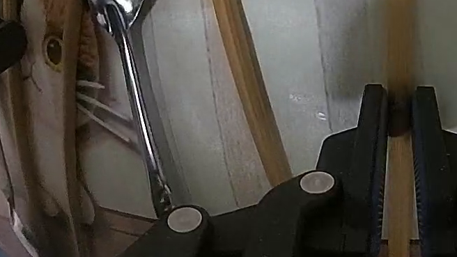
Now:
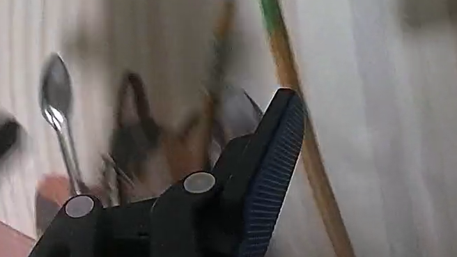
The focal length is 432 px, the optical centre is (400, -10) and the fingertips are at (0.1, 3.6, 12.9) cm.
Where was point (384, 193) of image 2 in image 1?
[323, 23]
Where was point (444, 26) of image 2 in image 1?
out of view
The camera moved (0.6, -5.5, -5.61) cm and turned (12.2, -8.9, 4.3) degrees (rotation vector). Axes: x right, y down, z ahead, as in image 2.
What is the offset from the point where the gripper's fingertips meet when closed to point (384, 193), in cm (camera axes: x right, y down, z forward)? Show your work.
Match in image 1: (323, 23)
Lens distortion: too large to triangulate
Estimated depth ≈ 18.4 cm
Right of the camera ≈ -0.8 cm
Down from the camera ≈ 9.4 cm
Offset = (right, down, depth) − fingertips = (-0.8, 9.4, 18.4) − (0.1, 3.6, 12.9) = (-0.9, 5.8, 5.5) cm
If I closed now, would that point be between the fingertips? no
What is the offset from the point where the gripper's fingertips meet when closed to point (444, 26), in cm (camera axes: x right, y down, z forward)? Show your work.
Match in image 1: out of view, so can't triangulate
Estimated depth ≈ 19.1 cm
Right of the camera = (x − centre x) × depth / focal length = (444 − 400) × 19.1 / 432 = 1.9 cm
Down from the camera = (y − centre y) × depth / focal length = (26 − (-10)) × 19.1 / 432 = 1.6 cm
Offset = (right, down, depth) − fingertips = (1.9, 1.6, 19.1) − (0.1, 3.6, 12.9) = (1.8, -2.0, 6.2) cm
If I closed now, would that point be between the fingertips? no
